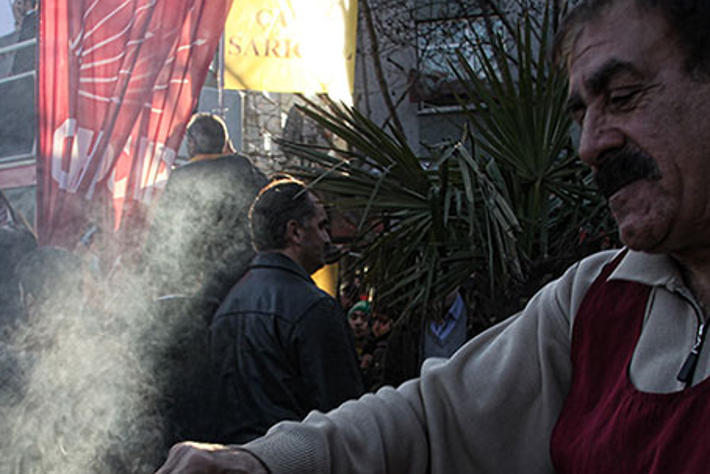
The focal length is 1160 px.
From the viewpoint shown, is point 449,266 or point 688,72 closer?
point 688,72

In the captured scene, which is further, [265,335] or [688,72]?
[265,335]

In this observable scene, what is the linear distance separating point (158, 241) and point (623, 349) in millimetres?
3694

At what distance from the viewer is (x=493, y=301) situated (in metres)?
4.76

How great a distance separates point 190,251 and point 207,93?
5519mm

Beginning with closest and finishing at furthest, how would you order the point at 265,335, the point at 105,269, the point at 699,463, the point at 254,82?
the point at 699,463
the point at 265,335
the point at 105,269
the point at 254,82

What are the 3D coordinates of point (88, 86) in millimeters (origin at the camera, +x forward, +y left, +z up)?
(5052, 1152, 644)

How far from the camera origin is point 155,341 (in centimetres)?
484

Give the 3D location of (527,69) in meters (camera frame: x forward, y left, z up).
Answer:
(4.81, -0.71, 0.68)

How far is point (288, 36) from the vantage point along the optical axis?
6953 mm

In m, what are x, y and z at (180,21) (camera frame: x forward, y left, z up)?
(5.23, 0.78, 0.96)

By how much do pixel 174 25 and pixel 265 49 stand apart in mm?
1673

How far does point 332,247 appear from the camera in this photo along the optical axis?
5.18 metres

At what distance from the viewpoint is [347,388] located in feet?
14.1

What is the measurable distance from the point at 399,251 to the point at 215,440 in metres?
1.10

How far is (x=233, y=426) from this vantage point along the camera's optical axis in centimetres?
432

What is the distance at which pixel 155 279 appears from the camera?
5205mm

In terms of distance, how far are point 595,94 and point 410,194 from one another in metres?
3.01

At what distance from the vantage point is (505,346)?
2100 mm

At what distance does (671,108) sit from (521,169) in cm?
294

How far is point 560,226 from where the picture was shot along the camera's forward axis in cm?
489

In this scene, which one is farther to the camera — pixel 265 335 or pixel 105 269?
pixel 105 269

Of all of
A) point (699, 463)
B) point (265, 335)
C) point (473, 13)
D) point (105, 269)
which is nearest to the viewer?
point (699, 463)
